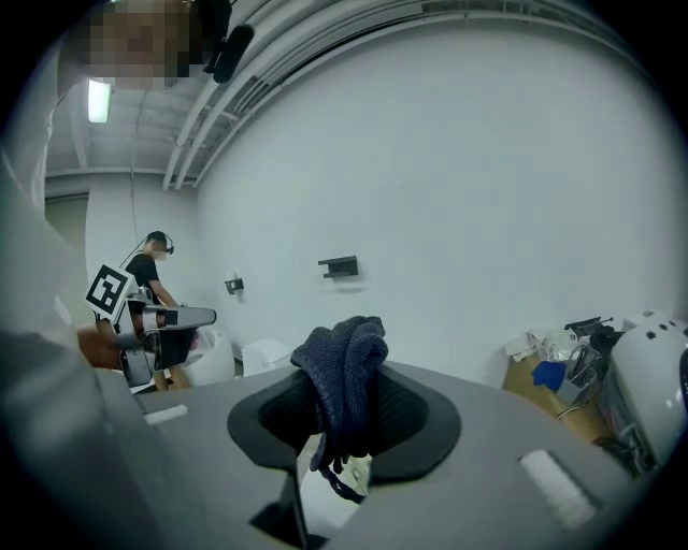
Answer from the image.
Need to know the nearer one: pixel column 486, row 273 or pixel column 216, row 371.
Pixel column 486, row 273
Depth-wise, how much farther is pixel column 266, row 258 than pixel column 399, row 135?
54.7 cm
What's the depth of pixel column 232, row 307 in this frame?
154.4 cm
